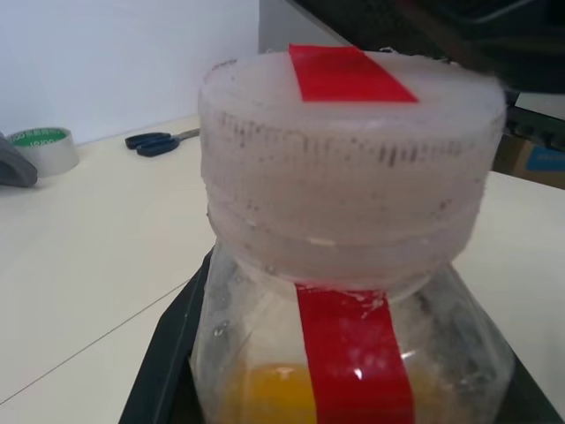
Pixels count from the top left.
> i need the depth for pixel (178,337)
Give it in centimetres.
6.4
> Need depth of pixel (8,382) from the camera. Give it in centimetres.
23.7
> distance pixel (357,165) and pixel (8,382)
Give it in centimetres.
29.8
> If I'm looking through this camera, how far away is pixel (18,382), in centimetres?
23.7
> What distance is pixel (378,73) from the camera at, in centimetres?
6.5
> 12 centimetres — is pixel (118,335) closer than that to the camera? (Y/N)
N.
